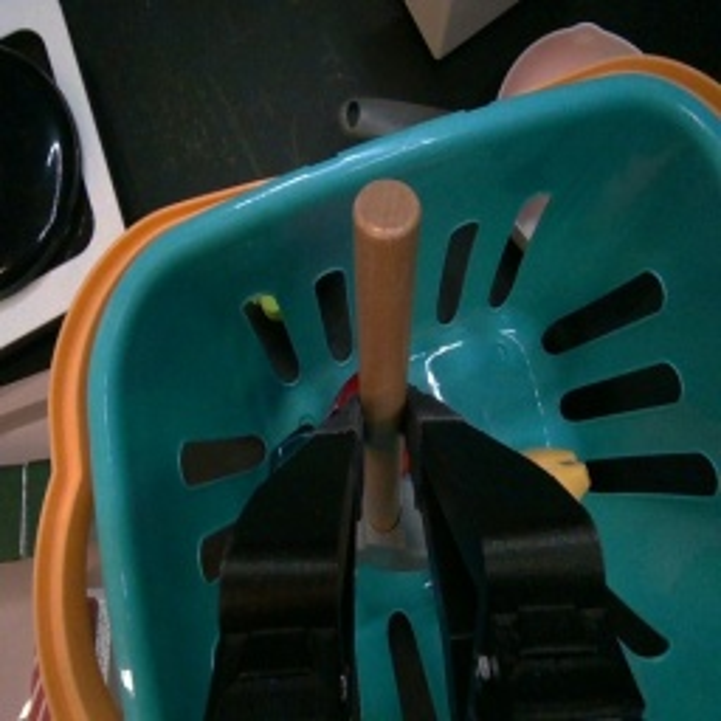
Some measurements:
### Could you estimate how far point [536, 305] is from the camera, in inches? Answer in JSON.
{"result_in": 10.1}

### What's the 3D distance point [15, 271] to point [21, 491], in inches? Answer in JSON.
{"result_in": 3.5}

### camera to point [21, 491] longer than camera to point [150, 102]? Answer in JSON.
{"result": false}

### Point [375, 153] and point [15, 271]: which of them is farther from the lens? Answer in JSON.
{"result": "point [15, 271]"}

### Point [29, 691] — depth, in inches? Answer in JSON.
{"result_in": 9.0}

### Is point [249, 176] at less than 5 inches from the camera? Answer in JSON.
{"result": false}

